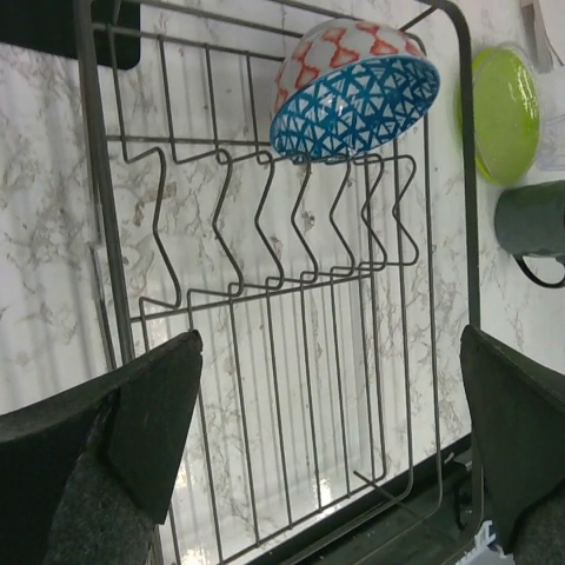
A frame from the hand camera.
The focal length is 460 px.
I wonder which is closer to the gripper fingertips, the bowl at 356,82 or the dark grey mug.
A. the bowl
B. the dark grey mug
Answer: A
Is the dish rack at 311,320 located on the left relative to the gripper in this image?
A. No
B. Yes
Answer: B
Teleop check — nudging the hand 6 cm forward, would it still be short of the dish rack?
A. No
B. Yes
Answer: B
